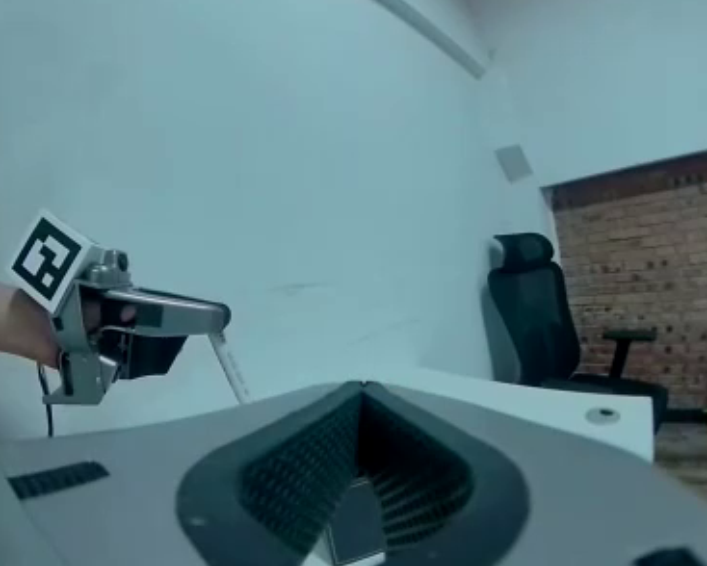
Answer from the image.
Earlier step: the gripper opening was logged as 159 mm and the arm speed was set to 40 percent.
(1) Range to the point at pixel column 228, row 366 in inches?
Solution: 10.5 in
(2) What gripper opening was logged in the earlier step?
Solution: 159 mm
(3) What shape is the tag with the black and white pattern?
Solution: The tag is square.
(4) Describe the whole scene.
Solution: A grey gripper with dark ridged inner surfaces fills the bottom of the view, in front of a white table. On the left, a hand holds a metal and grey device with a black and white marker on it. Behind are a plain pale wall, a black office chair and a section of brick wall.
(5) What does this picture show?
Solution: It shows a close view over a gripper at a white table, with a hand holding another gripper-like device on the left and an office chair by a brick wall on the right.
